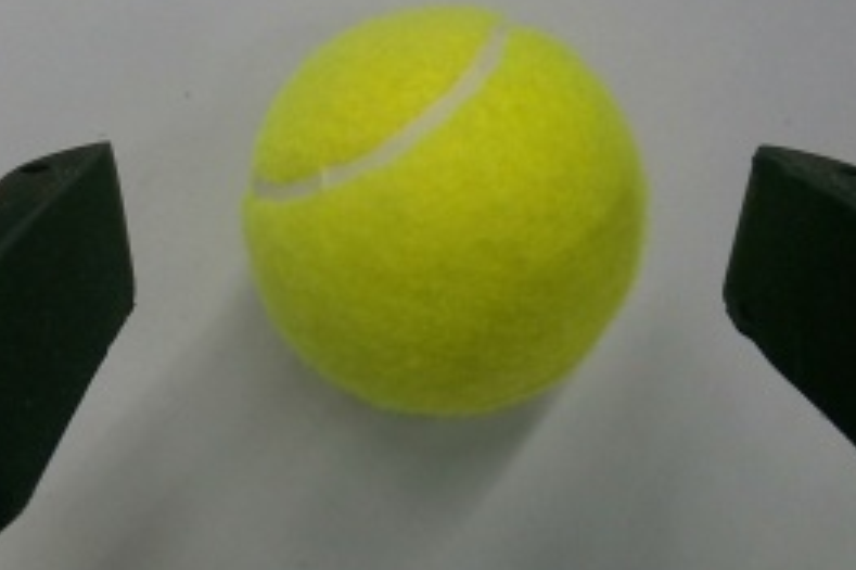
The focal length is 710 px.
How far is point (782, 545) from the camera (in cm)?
14.2
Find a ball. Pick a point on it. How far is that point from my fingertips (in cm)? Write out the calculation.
Where the fingertips would meet: at (415, 210), depth ≈ 10.8 cm
Ball: at (444, 213), depth ≈ 9.0 cm
Forward = object depth − fingertip depth = 9.0 − 10.8 = -1.8 cm
Right of the fingertips ≈ 0.3 cm
Down from the fingertips ≈ 0.1 cm
Straight-line distance = √(forward² + right² + down²) = √((-1.8)² + 0.3² + 0.1²) = 1.8 cm
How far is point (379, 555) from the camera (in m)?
0.133
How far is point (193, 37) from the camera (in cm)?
16.3
